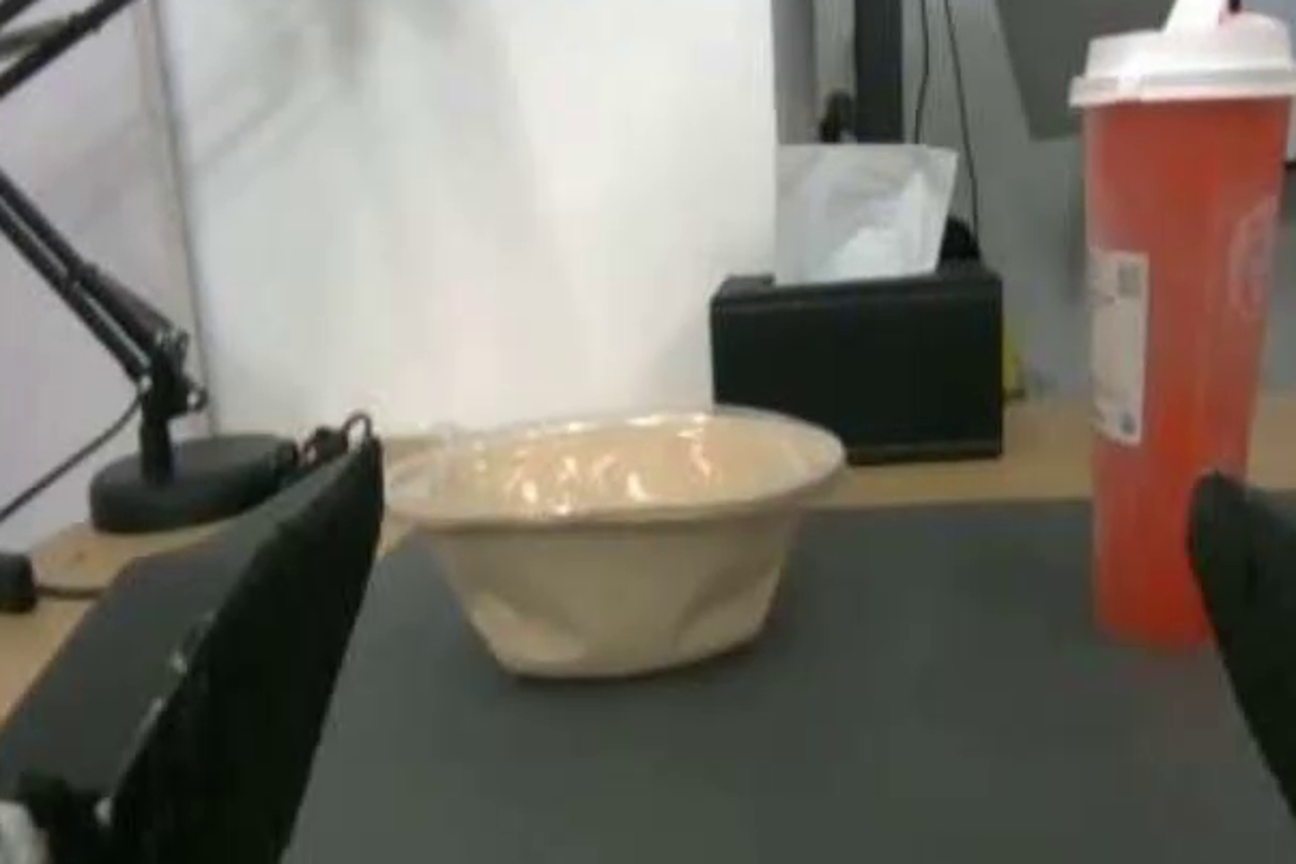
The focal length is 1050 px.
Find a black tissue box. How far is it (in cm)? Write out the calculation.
Position in the image: (893, 362)
Edges: (715, 376), (1002, 358)
Apparent size = sqrt((1002 - 715)**2 + (376 - 358)**2) = 288 px
Real size ~ 19.4 cm
Distance from the camera = focal length * real size / apparent size = 1050 * 19.4 / 288 = 70.7 cm
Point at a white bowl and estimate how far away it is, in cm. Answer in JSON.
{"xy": [607, 544], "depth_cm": 42.7}
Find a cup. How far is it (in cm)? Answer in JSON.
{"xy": [1187, 104], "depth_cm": 39.0}
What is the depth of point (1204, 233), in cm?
40.0
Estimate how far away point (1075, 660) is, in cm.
45.4
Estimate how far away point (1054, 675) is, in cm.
44.5
